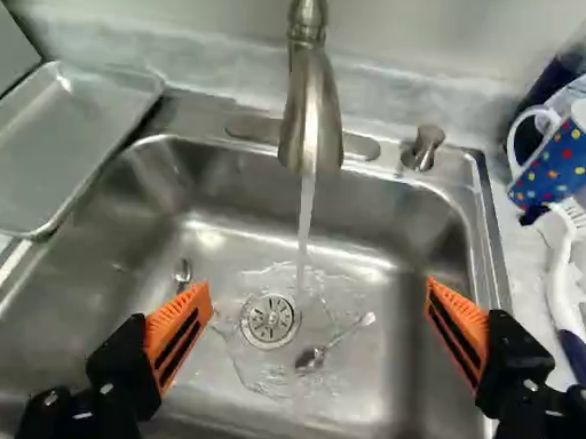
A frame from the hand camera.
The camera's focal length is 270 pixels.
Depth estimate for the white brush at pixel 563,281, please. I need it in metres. 0.330
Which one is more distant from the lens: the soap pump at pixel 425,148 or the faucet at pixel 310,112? soap pump
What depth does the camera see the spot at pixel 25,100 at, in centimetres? 49.5
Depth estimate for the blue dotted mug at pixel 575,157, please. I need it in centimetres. 30.7
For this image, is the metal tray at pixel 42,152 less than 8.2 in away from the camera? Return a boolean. false
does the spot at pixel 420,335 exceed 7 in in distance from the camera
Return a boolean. true
